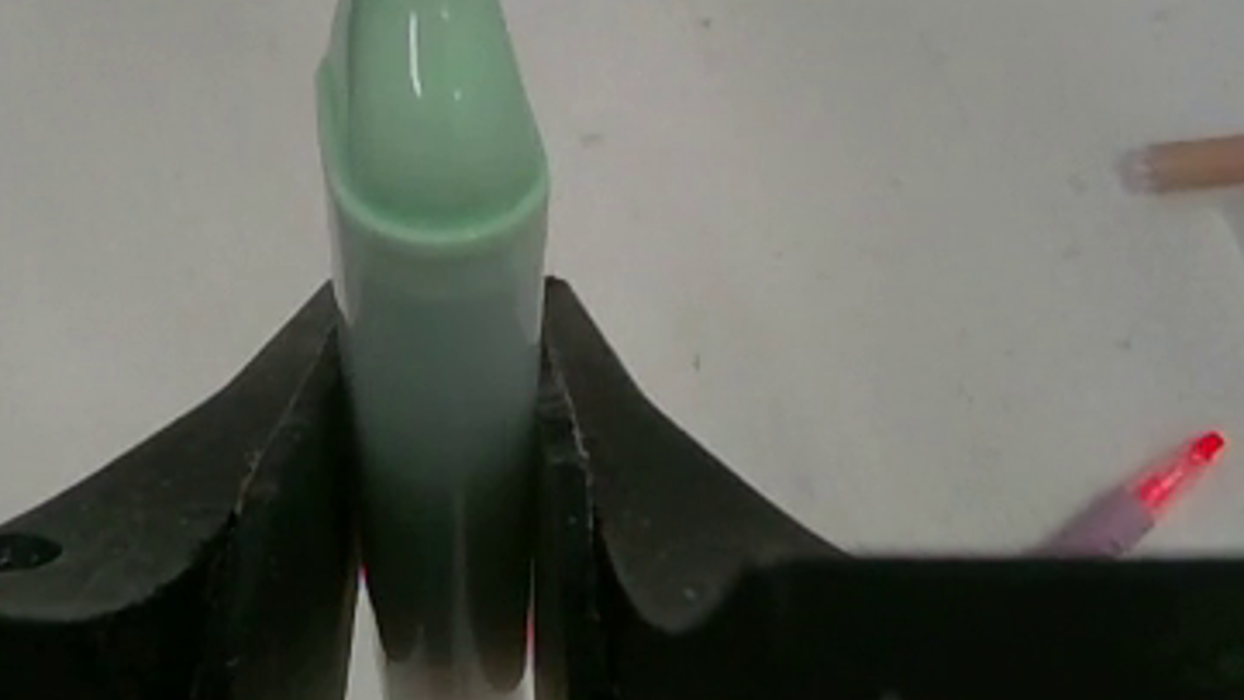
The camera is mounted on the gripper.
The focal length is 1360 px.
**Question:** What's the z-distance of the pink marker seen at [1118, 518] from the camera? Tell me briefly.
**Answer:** The distance between the lens and the pink marker seen at [1118, 518] is 0.296 metres.

